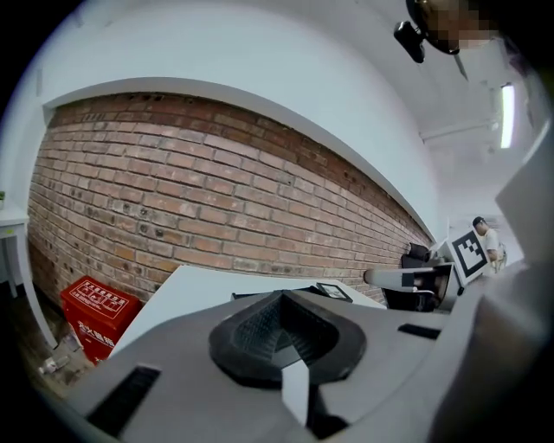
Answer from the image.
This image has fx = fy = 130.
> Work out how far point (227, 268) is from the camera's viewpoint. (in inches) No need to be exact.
~20 inches
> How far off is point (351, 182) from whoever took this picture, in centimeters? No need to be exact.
~72 centimeters
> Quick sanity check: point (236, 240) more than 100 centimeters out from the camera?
no
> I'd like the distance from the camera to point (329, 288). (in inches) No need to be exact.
~21 inches
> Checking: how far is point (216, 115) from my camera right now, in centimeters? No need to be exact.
~44 centimeters
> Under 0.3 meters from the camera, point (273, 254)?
no
